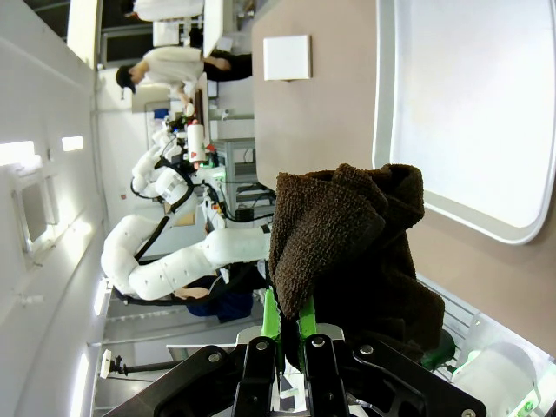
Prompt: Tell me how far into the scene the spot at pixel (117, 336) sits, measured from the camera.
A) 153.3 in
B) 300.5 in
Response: A) 153.3 in

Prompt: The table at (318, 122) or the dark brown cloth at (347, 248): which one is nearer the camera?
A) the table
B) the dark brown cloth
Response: B) the dark brown cloth

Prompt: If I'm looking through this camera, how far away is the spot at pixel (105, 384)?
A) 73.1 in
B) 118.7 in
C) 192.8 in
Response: B) 118.7 in

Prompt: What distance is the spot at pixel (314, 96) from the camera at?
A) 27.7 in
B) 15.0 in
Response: A) 27.7 in

